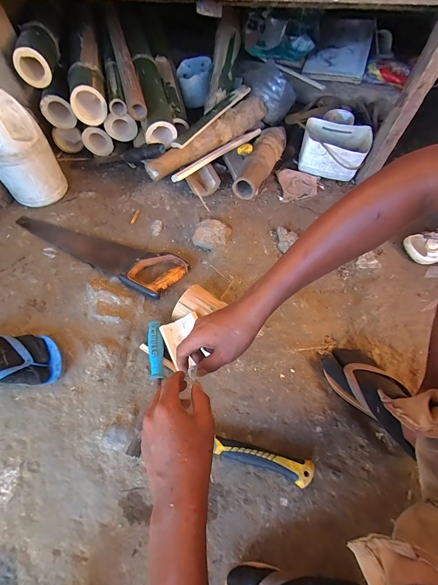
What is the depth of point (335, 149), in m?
0.781
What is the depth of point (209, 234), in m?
0.704
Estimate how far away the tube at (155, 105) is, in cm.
79.5
